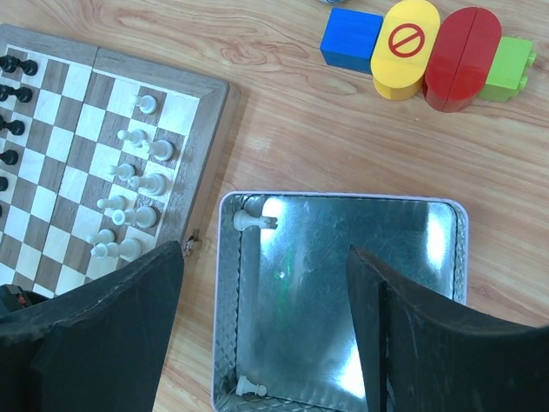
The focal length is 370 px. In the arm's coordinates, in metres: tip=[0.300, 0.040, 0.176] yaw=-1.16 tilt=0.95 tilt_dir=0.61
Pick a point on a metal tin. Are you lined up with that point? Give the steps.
Metal tin: at (285, 339)
Spot straight below the gripper: (327, 237)
Offset right in the image: about -0.037 m
Offset up in the image: about -0.085 m
Image right, in the arm's axes = (cos(yaw), sin(yaw)) = (cos(-1.16), sin(-1.16)) = (0.399, -0.917)
Image up, in the arm's axes = (-sin(yaw), cos(yaw)) = (0.917, 0.399)
Move = offset right * image right + offset up * image up = -0.037 * (0.399, -0.917) + (-0.085) * (0.917, 0.399) = (-0.093, 0.000) m
Target = tip + move = (0.300, 0.040) + (-0.093, 0.000) = (0.207, 0.040) m
Distance to move = sqrt((-0.093)^2 + 0.000^2) = 0.093 m
Lined up (within 0.02 m)? 0.093 >= 0.02, so no
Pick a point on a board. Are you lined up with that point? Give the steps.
Board: at (88, 78)
Spot straight below the gripper: (327, 237)
Offset right in the image: about -0.222 m
Offset up in the image: about 0.151 m
Image right, in the arm's axes = (cos(yaw), sin(yaw)) = (cos(-1.16), sin(-1.16)) = (0.399, -0.917)
Image up, in the arm's axes = (-sin(yaw), cos(yaw)) = (0.917, 0.399)
Move = offset right * image right + offset up * image up = -0.222 * (0.399, -0.917) + 0.151 * (0.917, 0.399) = (0.050, 0.264) m
Target = tip + move = (0.300, 0.040) + (0.050, 0.264) = (0.350, 0.304) m
Distance to move = sqrt(0.050^2 + 0.264^2) = 0.269 m
Lined up (within 0.02 m)? 0.269 >= 0.02, so no
